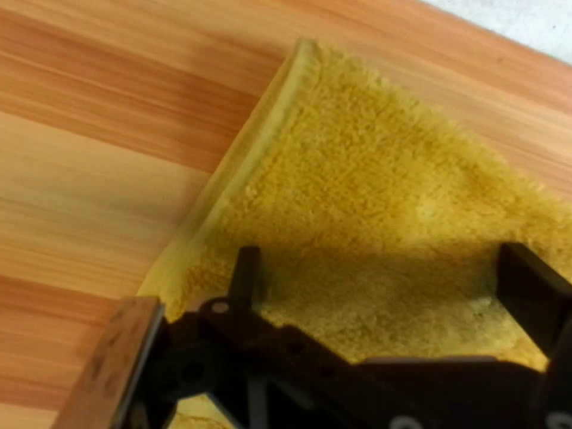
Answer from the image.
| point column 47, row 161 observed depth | 149 millimeters |
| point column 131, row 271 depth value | 166 millimeters |
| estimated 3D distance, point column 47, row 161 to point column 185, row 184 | 44 millimeters |
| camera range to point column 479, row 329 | 162 millimeters |
